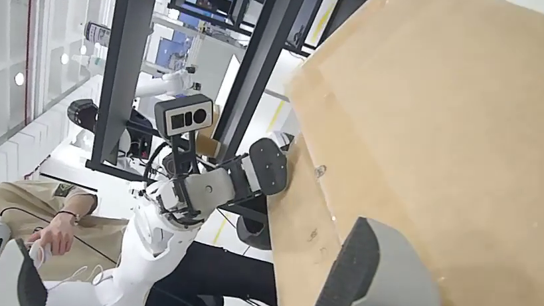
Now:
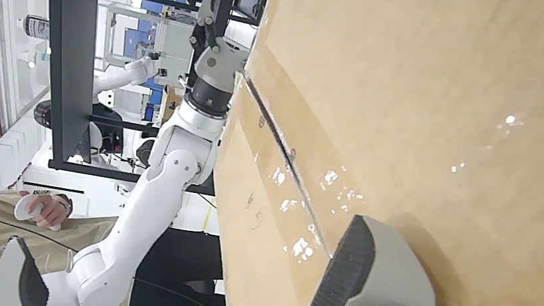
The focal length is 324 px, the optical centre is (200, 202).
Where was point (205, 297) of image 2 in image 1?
out of view
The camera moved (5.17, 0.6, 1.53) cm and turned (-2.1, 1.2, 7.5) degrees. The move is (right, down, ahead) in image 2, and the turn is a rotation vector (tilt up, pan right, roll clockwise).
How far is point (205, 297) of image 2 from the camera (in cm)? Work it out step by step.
In image 1: out of view, so can't triangulate
Estimated depth ≈ 91.0 cm
